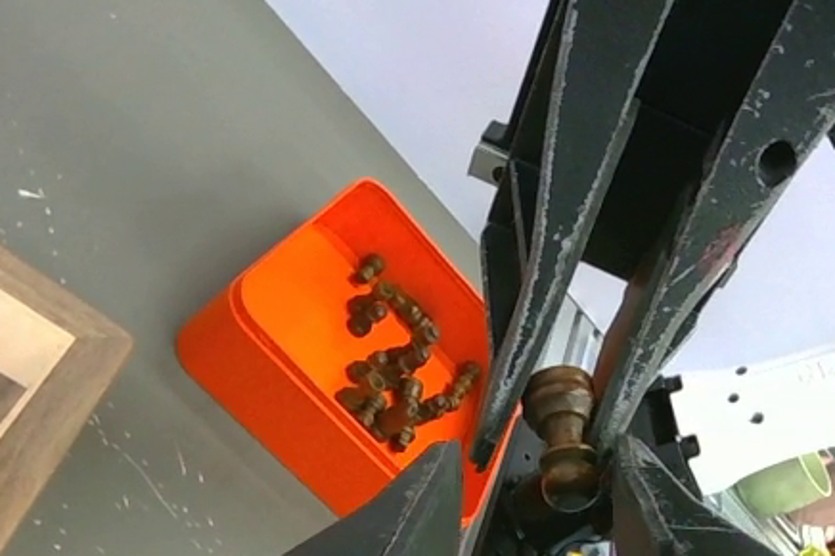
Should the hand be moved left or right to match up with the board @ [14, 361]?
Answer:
left
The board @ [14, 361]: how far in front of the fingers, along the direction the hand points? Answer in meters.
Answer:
0.110
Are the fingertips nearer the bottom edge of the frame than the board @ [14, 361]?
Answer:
yes
